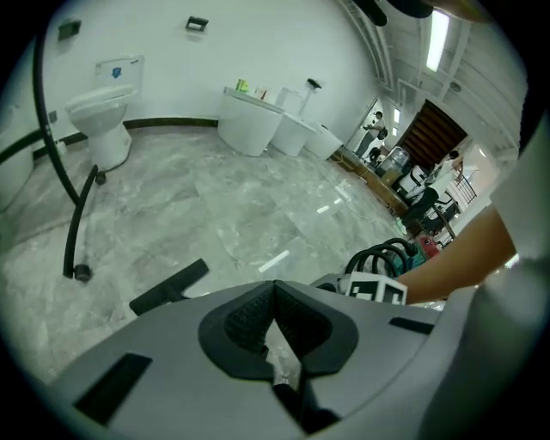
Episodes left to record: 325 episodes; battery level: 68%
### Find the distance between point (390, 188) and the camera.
269.1 cm

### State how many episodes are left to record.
325 episodes

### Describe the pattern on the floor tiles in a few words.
grey marble-like veining

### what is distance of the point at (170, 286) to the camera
30.6 cm

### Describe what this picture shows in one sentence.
A fisheye view over a gripper shows a room with a shiny tiled floor, white bathroom fixtures along a white wall, someone's arm on the right, and people in the background.

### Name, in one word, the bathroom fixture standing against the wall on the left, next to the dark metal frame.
toilet

